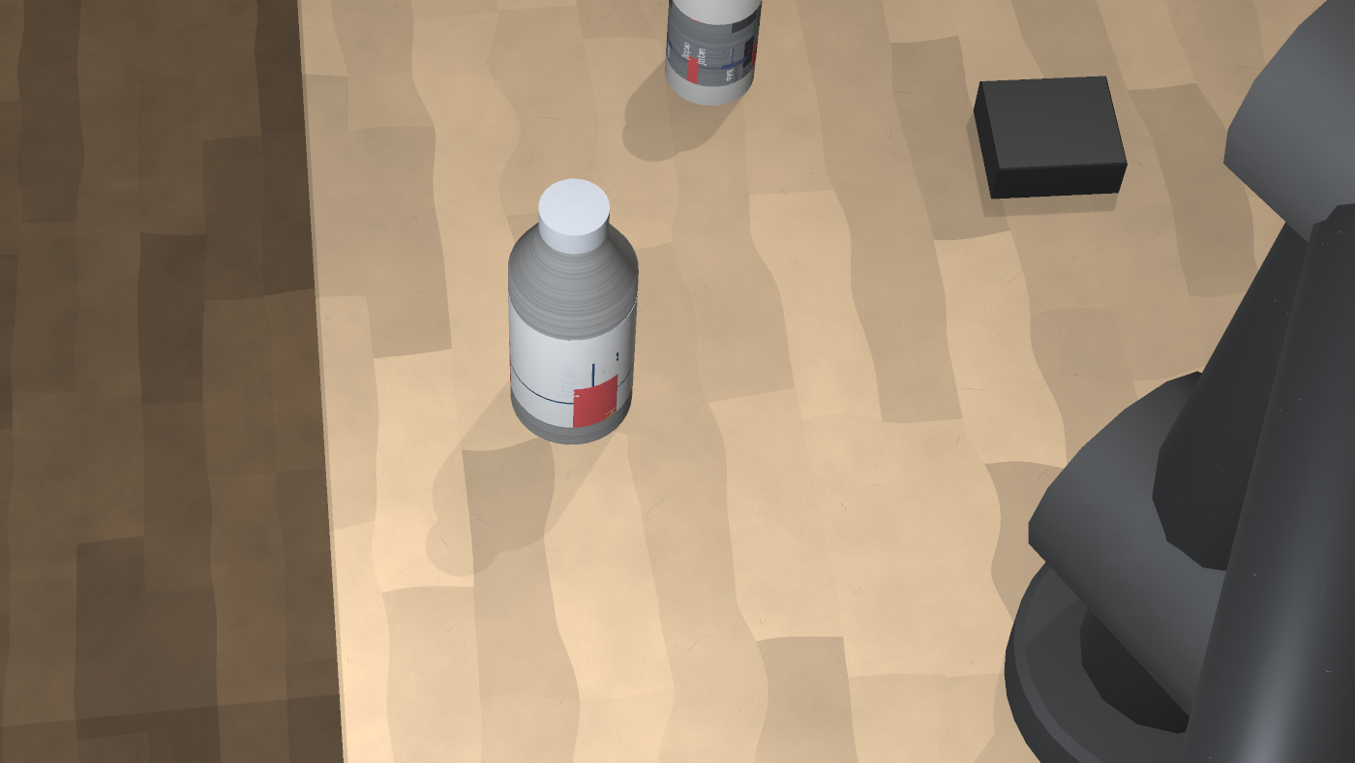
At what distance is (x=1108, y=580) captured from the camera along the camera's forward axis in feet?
3.19

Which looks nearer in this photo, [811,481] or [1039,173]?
[811,481]

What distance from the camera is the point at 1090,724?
3.422 feet

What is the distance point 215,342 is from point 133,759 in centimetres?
37.4

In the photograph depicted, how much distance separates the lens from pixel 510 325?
3.620 ft

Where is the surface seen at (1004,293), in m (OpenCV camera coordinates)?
(0.159, -0.043, 1.206)

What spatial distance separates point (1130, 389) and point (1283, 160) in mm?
372

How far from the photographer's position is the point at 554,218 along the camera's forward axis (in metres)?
1.04

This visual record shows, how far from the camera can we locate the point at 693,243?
3.986ft

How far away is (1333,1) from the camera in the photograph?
802 mm

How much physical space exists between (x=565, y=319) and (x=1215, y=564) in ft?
0.97

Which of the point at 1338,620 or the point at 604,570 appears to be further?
the point at 604,570

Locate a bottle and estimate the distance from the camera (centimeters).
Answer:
(572, 318), 106.4 centimeters

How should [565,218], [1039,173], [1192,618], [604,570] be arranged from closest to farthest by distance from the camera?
[1192,618]
[565,218]
[604,570]
[1039,173]

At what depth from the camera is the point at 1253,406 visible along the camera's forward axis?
0.89 m

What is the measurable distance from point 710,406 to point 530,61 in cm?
22.6

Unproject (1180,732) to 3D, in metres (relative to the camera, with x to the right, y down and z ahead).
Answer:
(0.211, 0.147, 1.042)

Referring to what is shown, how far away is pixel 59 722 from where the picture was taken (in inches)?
72.77
